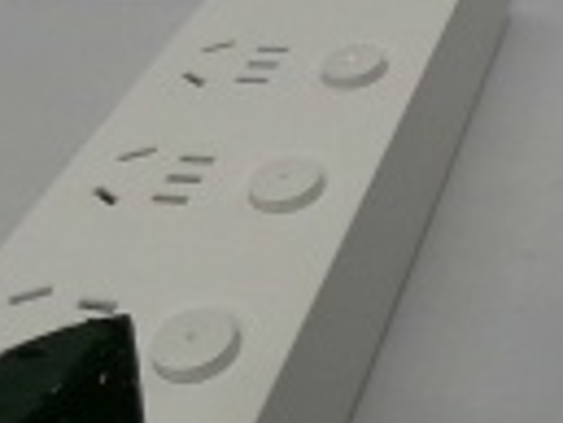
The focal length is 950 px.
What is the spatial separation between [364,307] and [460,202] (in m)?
0.052

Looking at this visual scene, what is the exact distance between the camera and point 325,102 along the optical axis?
213 millimetres

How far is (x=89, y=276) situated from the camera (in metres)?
0.183

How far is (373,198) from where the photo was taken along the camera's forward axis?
0.190m

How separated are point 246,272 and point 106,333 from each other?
0.082m

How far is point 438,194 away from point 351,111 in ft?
0.105

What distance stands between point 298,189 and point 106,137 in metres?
0.054

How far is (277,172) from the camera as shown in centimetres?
19.4

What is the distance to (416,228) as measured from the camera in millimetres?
212

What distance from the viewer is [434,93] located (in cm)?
22.2

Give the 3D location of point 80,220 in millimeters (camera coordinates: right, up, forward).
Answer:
(-38, -2, 198)

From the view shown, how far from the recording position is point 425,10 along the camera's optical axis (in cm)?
23.6

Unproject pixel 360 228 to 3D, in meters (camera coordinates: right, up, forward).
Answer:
(0.016, -0.003, 0.184)

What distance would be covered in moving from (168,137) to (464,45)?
0.080 metres

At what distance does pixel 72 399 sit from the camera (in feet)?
0.281

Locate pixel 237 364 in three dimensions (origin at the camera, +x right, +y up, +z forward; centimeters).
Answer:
(-0.7, -2.5, 15.8)

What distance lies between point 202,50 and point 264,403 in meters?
0.116

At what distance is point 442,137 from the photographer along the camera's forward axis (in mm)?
229
